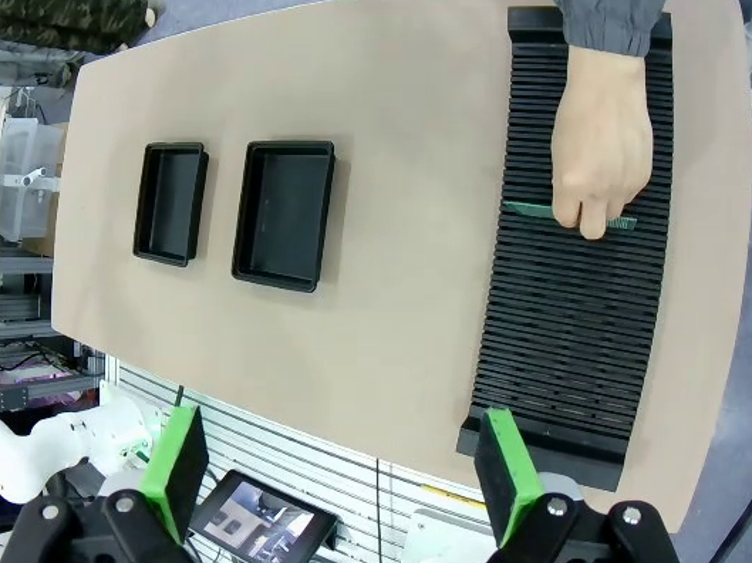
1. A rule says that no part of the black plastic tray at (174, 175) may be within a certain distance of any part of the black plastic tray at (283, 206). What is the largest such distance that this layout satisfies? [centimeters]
8.5
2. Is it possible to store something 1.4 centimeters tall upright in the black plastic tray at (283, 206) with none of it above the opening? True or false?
true
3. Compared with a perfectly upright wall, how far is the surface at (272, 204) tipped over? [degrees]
88
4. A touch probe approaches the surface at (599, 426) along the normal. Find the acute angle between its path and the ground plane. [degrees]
87
